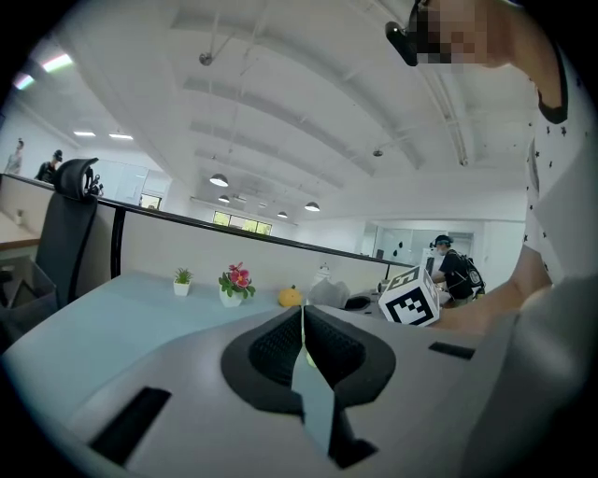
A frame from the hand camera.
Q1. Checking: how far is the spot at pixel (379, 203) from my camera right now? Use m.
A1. 3.83 meters.

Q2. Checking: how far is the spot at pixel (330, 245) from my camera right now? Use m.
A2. 5.23 meters.

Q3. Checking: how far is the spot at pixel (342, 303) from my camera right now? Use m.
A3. 0.25 meters.

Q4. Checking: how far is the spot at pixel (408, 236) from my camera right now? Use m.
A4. 4.13 meters.

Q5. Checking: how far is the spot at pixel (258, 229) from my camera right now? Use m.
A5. 5.69 meters.

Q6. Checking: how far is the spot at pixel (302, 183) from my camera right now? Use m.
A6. 5.36 meters.

